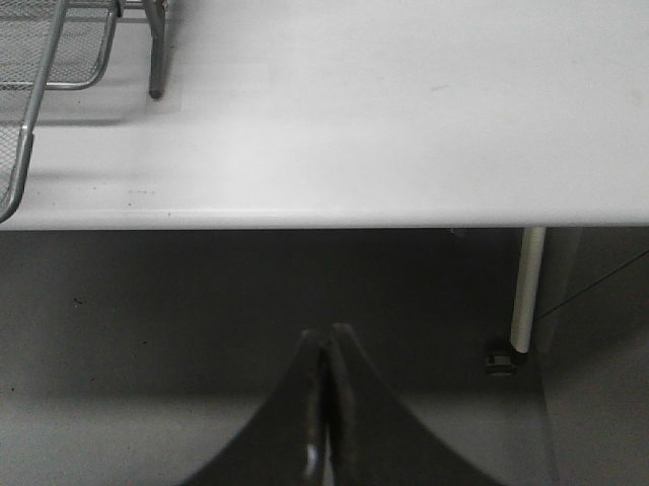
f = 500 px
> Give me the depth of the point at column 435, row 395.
Around 1.049 m.
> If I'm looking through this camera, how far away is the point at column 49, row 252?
1.180 m.
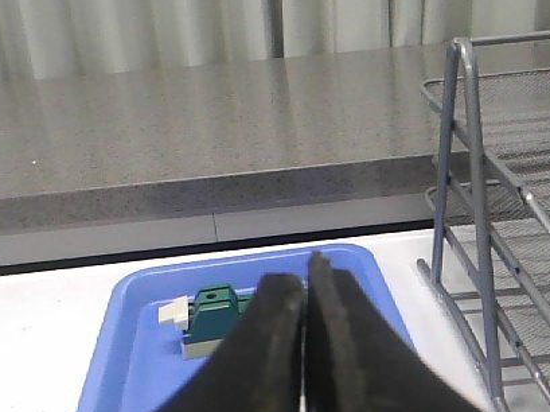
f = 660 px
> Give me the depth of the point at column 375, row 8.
Around 1.227 m.
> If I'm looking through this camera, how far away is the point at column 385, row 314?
0.582 m.
